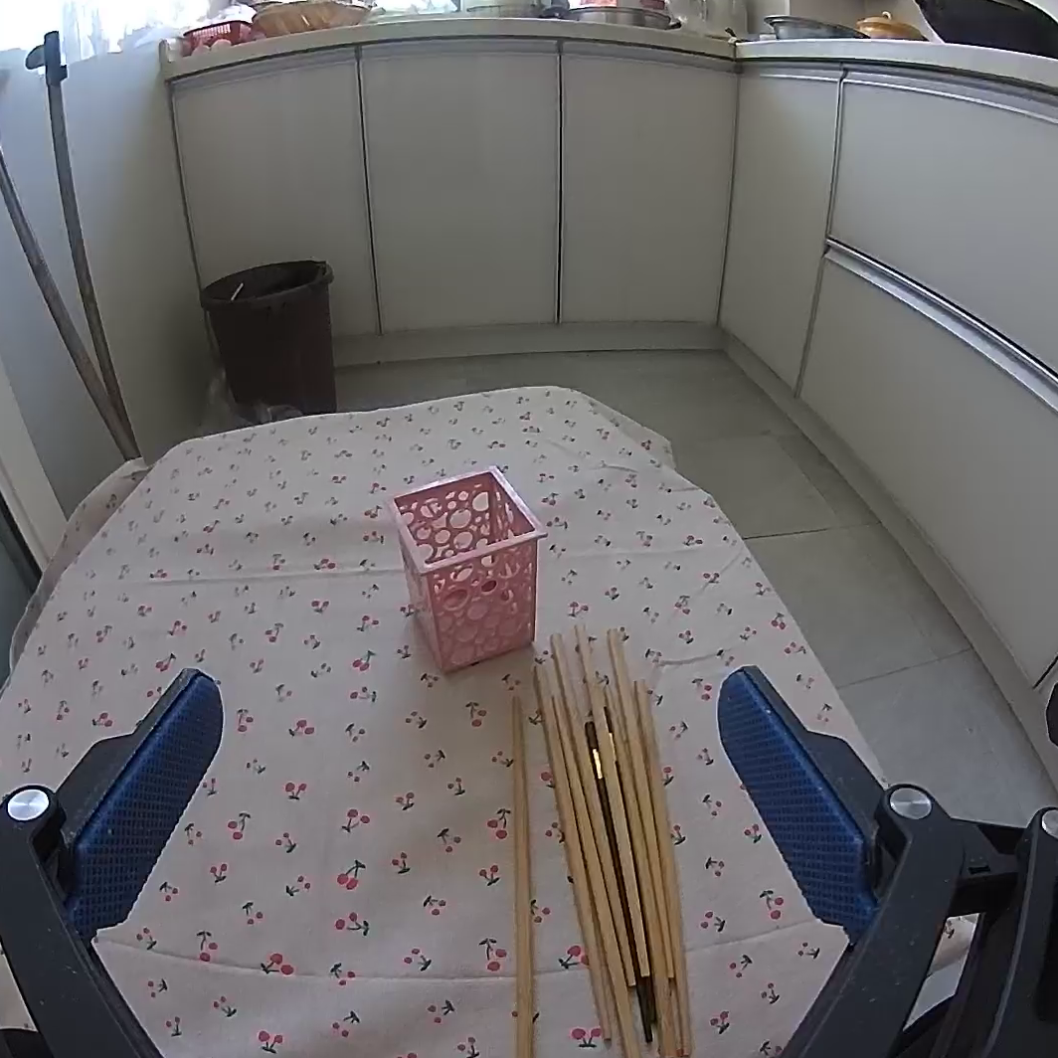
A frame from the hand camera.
In this photo, of the small pink openwork plastic basket and the cherry-print cloth, the one closer to the camera is the cherry-print cloth.
Measured across, the small pink openwork plastic basket comes to 7.7 centimetres.
From one end to the other, the small pink openwork plastic basket is roughly 11.8 centimetres.
The distance from the camera to the wooden chopstick seen at (520, 720) comes out to 35.8 centimetres.
